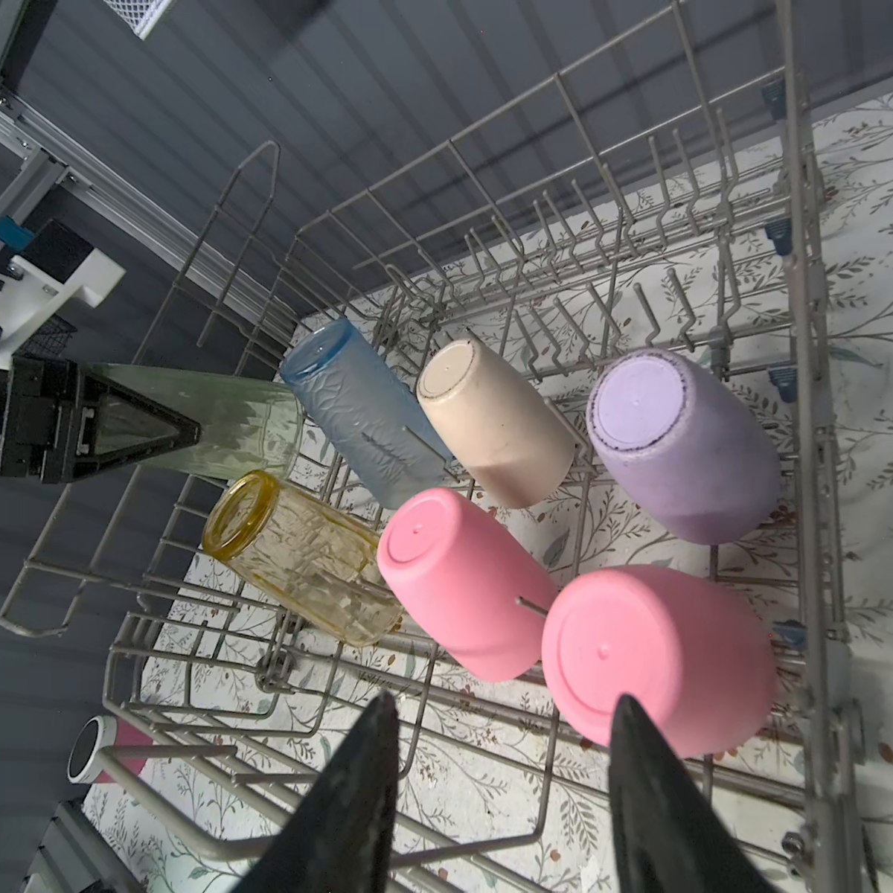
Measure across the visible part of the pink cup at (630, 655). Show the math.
Actual span: about 10.2 cm
Opposite edges: (543, 643), (775, 677)
Span in the image = sqrt((775 - 543)^2 + (677 - 643)^2) = 234 px
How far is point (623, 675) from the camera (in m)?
0.18
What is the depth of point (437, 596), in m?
0.27
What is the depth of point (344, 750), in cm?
7.6
